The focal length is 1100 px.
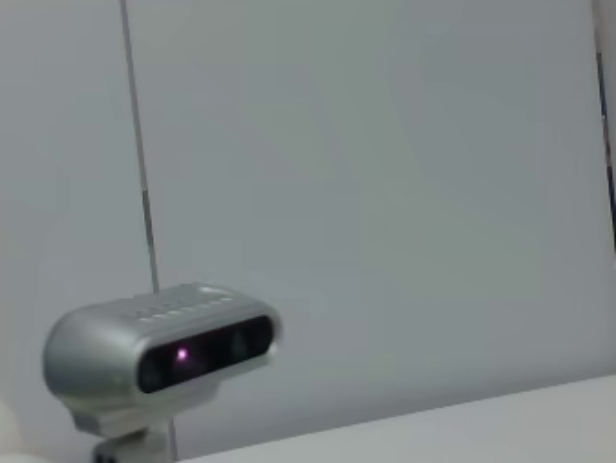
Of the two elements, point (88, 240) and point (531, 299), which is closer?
point (88, 240)

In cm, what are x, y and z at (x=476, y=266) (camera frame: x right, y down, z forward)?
(14.4, 3.0, 94.7)

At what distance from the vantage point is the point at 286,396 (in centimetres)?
91.4

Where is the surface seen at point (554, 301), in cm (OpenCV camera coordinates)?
(21.4, 6.0, 96.7)

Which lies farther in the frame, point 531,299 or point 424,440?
point 531,299

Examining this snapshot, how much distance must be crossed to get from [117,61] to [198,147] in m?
0.092

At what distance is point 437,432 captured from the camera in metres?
0.867

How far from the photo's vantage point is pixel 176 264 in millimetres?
882

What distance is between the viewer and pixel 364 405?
3.054 feet

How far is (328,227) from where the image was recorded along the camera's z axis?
91.1 centimetres

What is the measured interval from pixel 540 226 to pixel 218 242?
282 mm

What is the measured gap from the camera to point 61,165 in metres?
0.850

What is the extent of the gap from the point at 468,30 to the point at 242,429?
0.380 metres

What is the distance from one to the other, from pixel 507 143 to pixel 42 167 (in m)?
0.386

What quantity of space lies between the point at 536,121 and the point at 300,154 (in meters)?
0.212

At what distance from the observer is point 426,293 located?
0.938 m

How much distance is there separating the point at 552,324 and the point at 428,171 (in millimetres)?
176

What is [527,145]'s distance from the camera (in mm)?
949

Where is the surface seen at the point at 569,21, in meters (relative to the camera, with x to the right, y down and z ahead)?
(0.227, -0.182, 0.949)

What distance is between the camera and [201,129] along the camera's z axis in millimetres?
876
